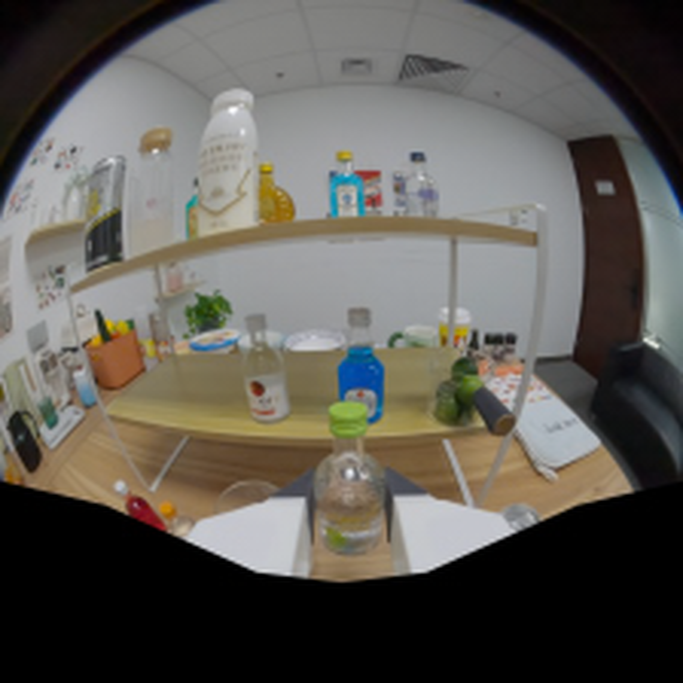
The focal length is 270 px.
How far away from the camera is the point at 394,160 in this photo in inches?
63.56

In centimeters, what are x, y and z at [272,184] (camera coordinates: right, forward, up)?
(-8.0, 26.3, 18.5)

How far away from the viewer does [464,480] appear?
319 mm

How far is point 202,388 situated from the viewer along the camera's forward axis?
0.978 ft

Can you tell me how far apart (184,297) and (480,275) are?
7.132 feet

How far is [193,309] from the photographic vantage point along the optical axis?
1323 mm

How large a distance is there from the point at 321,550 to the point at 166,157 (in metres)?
0.45

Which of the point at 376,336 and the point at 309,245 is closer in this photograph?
the point at 309,245

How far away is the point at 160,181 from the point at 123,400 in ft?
0.91

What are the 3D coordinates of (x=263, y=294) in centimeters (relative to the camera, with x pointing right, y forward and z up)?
(-61.1, 200.8, 38.6)

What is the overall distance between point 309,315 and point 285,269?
404 millimetres

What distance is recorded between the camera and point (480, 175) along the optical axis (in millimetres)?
1596

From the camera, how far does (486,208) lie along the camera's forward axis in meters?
1.70

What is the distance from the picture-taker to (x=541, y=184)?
5.037 feet

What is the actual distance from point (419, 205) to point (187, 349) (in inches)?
25.90

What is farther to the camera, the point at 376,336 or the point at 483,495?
the point at 376,336

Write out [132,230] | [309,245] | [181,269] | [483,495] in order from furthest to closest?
[309,245]
[181,269]
[483,495]
[132,230]

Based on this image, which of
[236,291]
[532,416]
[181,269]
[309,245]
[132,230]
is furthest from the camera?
[236,291]

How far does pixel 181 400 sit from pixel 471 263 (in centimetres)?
212.0

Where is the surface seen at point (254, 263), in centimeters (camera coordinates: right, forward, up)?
(-67.4, 192.5, 61.7)

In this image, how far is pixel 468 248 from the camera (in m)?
1.82

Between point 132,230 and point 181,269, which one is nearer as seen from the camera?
point 132,230

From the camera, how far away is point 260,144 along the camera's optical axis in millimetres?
1581
